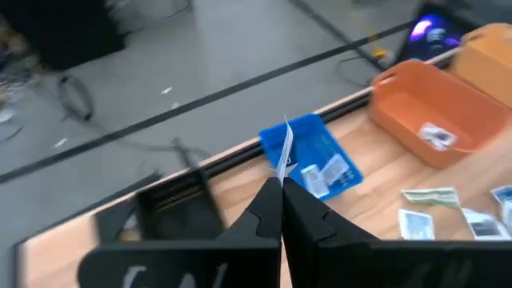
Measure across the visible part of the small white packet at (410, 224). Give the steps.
Real size ≈ 5.2 cm
Opposite edges: (399, 224), (433, 224)
Apparent size = 433 - 399 = 34 px
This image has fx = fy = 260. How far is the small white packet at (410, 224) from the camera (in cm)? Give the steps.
Distance from the camera = focal length · real size / apparent size = 260 · 5.2 / 34 = 39.8 cm
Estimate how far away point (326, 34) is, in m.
2.162
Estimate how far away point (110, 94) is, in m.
1.803
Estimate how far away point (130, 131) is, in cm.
160.1
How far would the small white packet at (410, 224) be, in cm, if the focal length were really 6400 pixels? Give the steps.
Distance from the camera = focal length · real size / apparent size = 6400 · 5.2 / 34 = 978.8 cm
